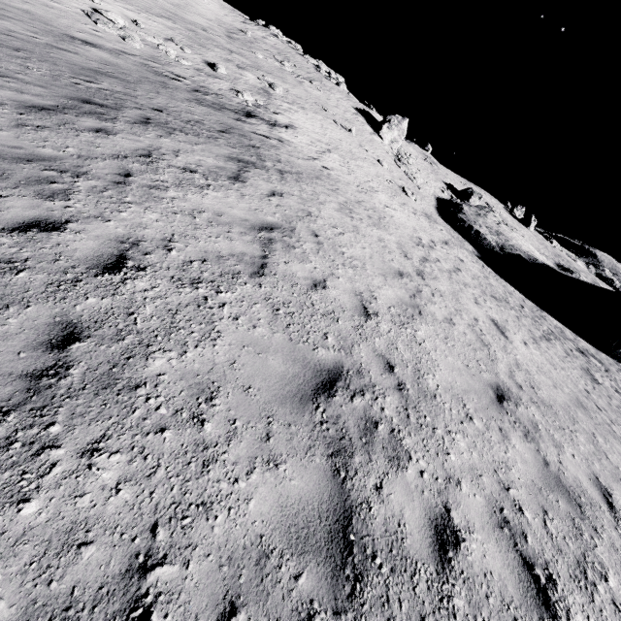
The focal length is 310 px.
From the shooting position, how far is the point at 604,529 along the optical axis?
430 cm

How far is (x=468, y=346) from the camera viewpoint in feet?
24.0

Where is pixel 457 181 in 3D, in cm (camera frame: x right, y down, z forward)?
(2404, -2103, 5078)

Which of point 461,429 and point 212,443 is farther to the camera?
point 461,429

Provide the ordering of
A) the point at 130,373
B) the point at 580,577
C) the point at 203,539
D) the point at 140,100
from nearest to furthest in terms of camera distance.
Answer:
the point at 203,539 < the point at 130,373 < the point at 580,577 < the point at 140,100

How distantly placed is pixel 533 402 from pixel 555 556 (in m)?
3.87

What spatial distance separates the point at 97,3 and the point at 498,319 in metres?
25.3

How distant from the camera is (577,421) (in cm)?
699

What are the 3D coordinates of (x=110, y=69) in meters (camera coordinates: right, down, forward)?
(-7.22, -8.69, 11.19)

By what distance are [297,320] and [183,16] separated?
34.8m

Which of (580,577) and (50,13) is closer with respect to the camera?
(580,577)

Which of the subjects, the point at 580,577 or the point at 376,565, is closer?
the point at 376,565

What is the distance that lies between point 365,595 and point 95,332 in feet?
10.9

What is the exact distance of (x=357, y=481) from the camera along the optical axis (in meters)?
3.08

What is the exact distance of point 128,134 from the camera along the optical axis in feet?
23.7

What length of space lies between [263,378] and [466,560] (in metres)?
2.63

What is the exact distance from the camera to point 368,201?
15.3 m

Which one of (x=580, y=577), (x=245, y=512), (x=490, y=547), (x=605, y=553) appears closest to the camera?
(x=245, y=512)

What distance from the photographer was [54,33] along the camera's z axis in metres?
11.6

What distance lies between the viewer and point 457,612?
2.54 m

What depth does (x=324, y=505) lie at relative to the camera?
2756mm

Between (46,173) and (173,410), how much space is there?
15.2 feet

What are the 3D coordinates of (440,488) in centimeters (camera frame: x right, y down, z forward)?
(144, 198, 346)
